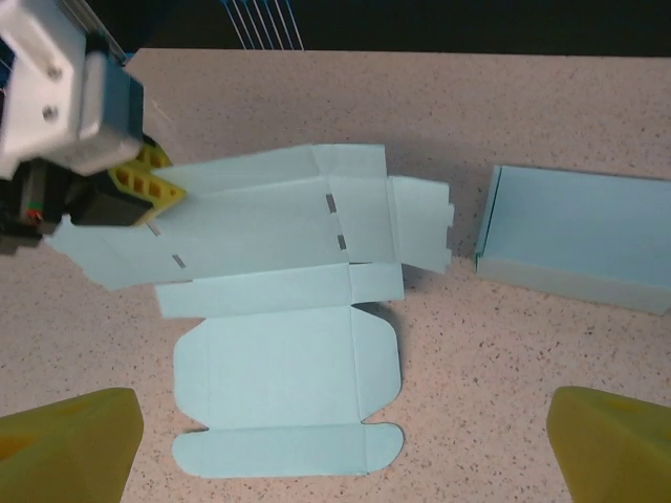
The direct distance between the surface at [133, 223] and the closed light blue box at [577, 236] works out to 34.1 centimetres.
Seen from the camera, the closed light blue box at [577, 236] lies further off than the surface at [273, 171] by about 6.3 centimetres.
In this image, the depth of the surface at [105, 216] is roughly 25.5 centimetres.
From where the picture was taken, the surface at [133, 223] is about 27.1 centimetres away.
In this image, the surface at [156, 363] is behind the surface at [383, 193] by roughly 14.4 centimetres.
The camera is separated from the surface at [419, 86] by 53.0 centimetres.
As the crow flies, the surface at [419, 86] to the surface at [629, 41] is 23.4 centimetres.
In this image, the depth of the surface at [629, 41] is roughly 45.5 centimetres.
